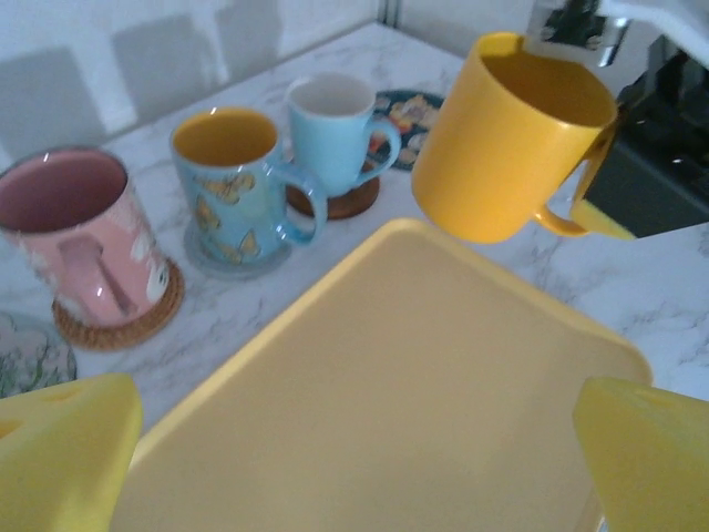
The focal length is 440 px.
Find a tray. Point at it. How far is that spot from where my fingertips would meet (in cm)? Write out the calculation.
Where the fingertips would meet: at (357, 399), depth ≈ 9.5 cm
Tray: at (388, 388), depth ≈ 34.0 cm
Forward = object depth − fingertip depth = 34.0 − 9.5 = 24.5 cm
Right of the fingertips ≈ 2.7 cm
Down from the fingertips ≈ 6.8 cm
Straight-line distance = √(forward² + right² + down²) = √(24.5² + 2.7² + 6.8²) = 25.6 cm
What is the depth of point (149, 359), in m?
0.347
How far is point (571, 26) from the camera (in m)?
0.185
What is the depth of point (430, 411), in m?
0.329
